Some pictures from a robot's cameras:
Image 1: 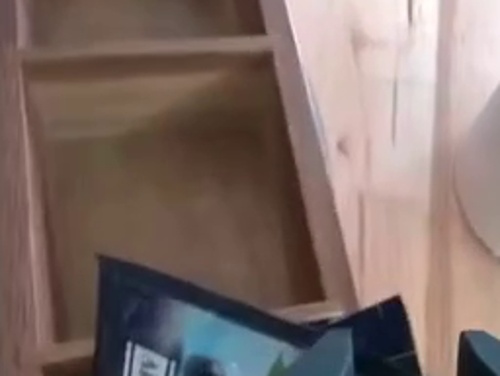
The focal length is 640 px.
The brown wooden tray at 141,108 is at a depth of 20.2 centimeters.
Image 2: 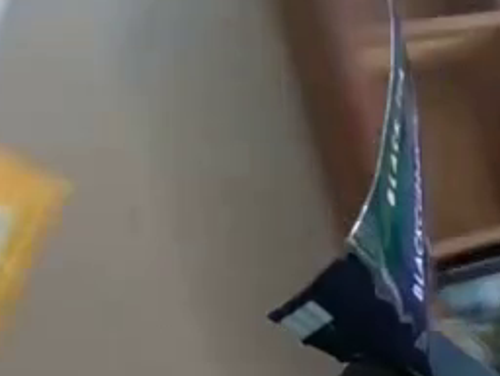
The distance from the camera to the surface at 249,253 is 23.6 centimeters.
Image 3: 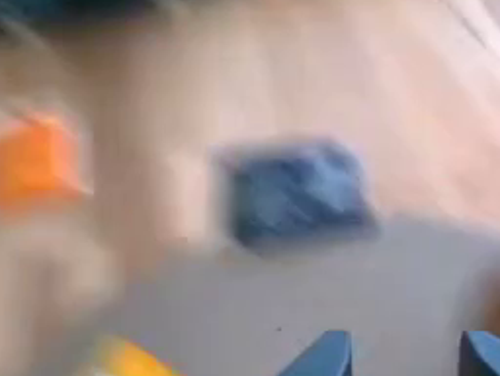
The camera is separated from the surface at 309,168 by 35.6 centimeters.
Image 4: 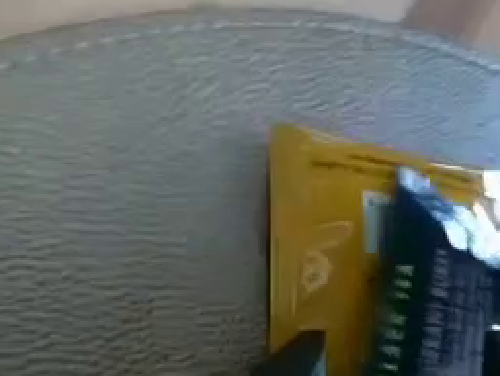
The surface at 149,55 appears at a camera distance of 9.5 centimeters.
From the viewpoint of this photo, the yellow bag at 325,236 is 10.2 centimeters away.
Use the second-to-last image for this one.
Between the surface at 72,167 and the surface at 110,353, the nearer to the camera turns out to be the surface at 110,353.
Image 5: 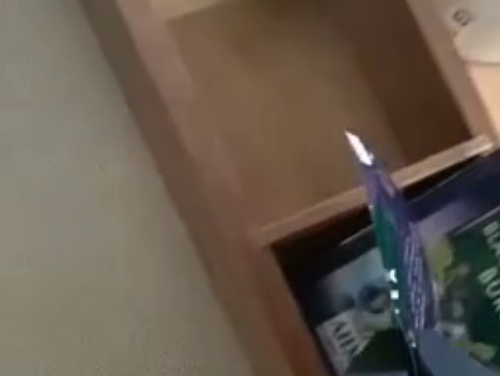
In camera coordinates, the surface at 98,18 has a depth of 19.6 centimeters.
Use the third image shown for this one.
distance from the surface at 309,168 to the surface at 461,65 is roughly 12.6 centimeters
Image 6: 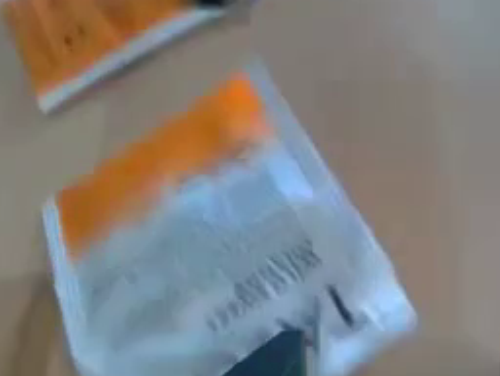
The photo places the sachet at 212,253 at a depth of 14.0 centimeters.
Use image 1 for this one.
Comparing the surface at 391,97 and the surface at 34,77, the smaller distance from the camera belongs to the surface at 34,77.
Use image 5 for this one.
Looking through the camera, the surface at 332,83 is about 21.0 centimeters away.
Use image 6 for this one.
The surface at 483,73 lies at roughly 13.9 centimeters from the camera.
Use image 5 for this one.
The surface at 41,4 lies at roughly 20.0 centimeters from the camera.
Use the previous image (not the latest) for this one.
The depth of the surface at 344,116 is 20.7 centimeters.
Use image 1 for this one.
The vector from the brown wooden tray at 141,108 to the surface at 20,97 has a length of 4.4 centimeters.
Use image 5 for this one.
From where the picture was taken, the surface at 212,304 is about 18.5 centimeters away.
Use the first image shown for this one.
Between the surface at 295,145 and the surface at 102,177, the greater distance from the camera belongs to the surface at 102,177.
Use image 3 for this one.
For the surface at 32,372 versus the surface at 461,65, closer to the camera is the surface at 32,372.
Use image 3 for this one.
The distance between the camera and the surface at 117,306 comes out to 32.1 centimeters.
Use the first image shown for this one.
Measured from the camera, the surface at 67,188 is 20.6 centimeters away.
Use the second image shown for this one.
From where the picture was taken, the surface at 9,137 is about 22.9 centimeters away.
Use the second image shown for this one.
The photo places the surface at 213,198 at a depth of 23.9 centimeters.
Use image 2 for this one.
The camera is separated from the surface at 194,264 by 23.1 centimeters.
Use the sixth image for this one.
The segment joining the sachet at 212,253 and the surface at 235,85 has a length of 4.9 centimeters.
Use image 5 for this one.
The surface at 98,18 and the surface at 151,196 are 5.3 centimeters apart.
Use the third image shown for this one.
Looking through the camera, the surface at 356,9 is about 45.1 centimeters away.
